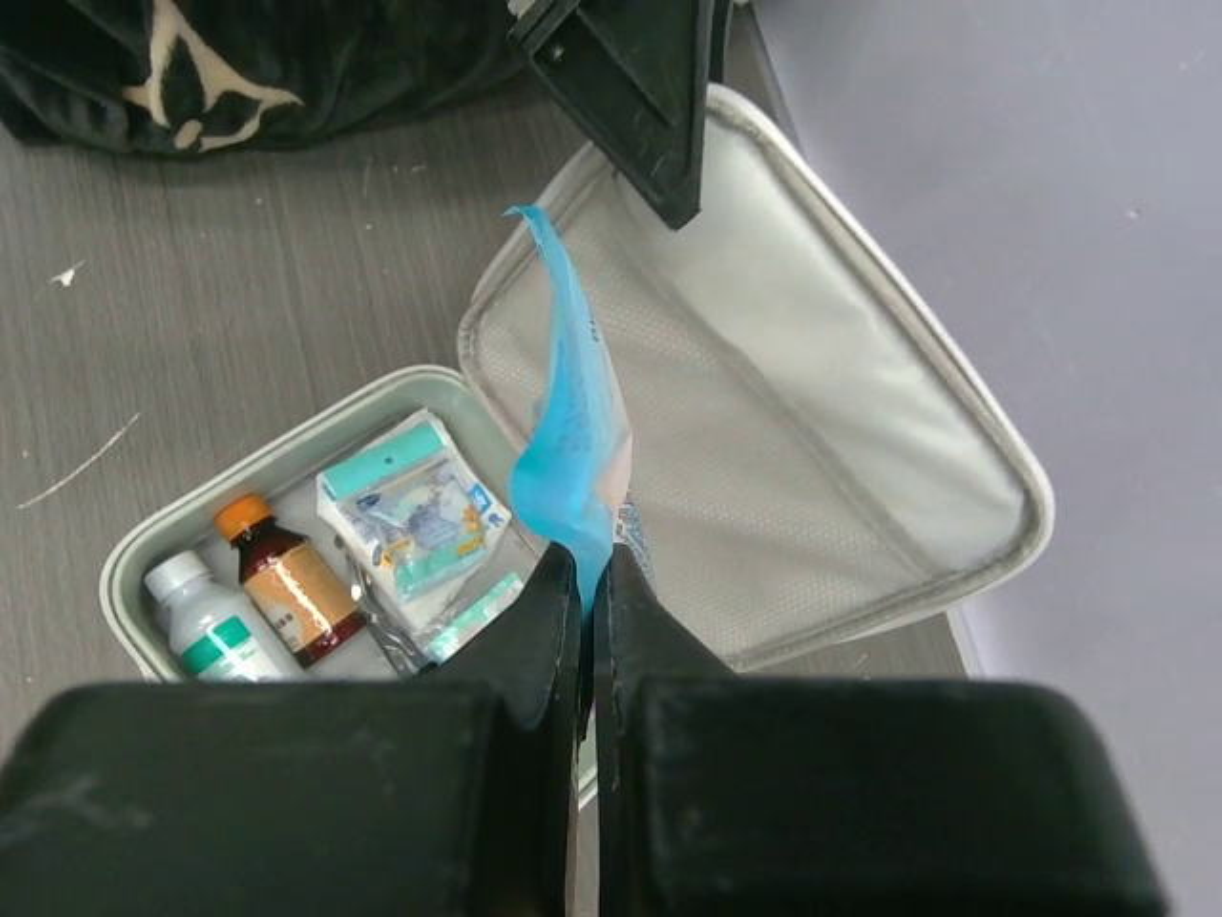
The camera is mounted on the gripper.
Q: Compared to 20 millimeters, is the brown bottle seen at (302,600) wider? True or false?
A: True
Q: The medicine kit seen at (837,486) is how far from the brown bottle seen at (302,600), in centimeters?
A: 29 centimeters
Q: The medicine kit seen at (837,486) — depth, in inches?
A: 13 inches
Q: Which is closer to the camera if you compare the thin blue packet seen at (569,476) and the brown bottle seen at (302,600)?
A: The thin blue packet
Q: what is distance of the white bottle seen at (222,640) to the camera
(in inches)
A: 15 inches
